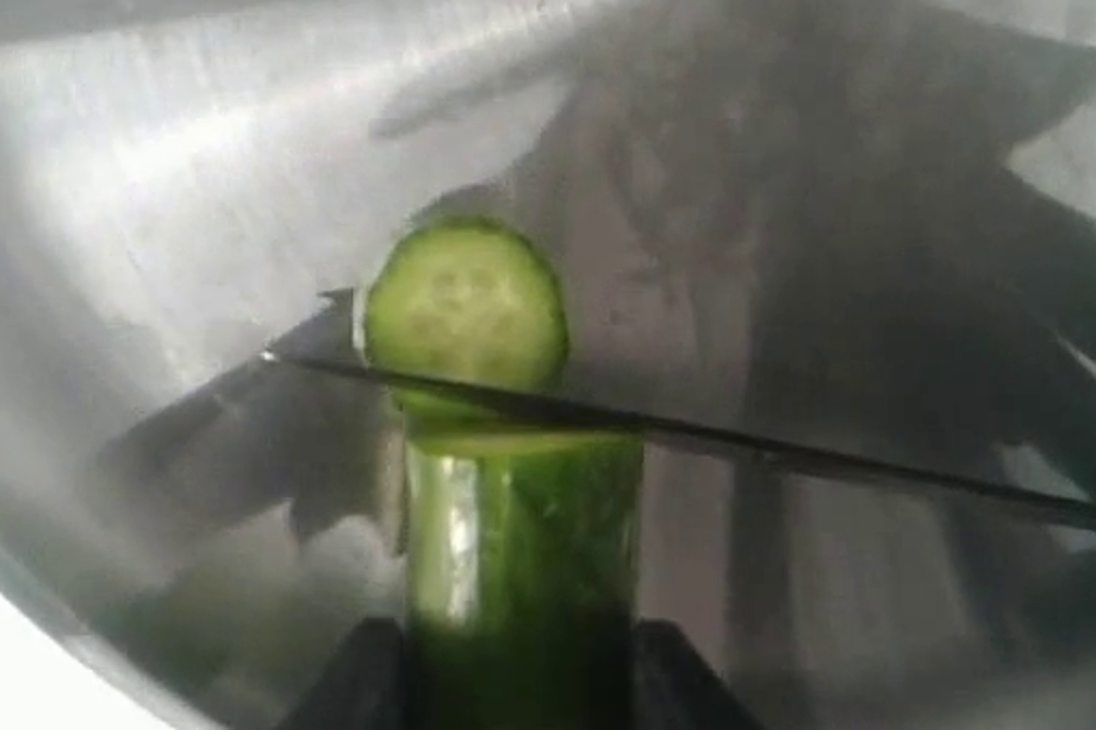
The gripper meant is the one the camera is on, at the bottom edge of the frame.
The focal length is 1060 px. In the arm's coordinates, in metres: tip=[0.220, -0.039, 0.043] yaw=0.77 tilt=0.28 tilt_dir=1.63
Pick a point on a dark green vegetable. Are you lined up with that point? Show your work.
Dark green vegetable: at (517, 681)
Where the gripper would land: (517, 697)
Error right in the image: about -0.003 m
Error up in the image: about 0.008 m
Image right, in the arm's axes = (cos(yaw), sin(yaw)) = (cos(0.77), sin(0.77)) = (0.718, 0.696)
Image up, in the arm's axes = (-sin(yaw), cos(yaw)) = (-0.696, 0.718)
Move = error right * image right + error up * image up = -0.003 * (0.718, 0.696) + 0.008 * (-0.696, 0.718) = (-0.008, 0.004) m
Goal = tip + move = (0.220, -0.039) + (-0.008, 0.004) = (0.212, -0.035) m
Distance to move = sqrt((-0.008)^2 + 0.004^2) = 0.009 m
Lined up (within 0.02 m)? 0.009 < 0.02, so yes
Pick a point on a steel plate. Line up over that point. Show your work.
Steel plate: at (78, 186)
Where the gripper would land: (517, 697)
Error right in the image: about -0.048 m
Error up in the image: about 0.057 m
Image right, in the arm's axes = (cos(yaw), sin(yaw)) = (cos(0.77), sin(0.77)) = (0.718, 0.696)
Image up, in the arm's axes = (-sin(yaw), cos(yaw)) = (-0.696, 0.718)
Move = error right * image right + error up * image up = -0.048 * (0.718, 0.696) + 0.057 * (-0.696, 0.718) = (-0.074, 0.008) m
Goal = tip + move = (0.220, -0.039) + (-0.074, 0.008) = (0.146, -0.031) m
Distance to move = sqrt((-0.074)^2 + 0.008^2) = 0.074 m
Lined up before moving (within 0.02 m)? 0.074 >= 0.02, so no
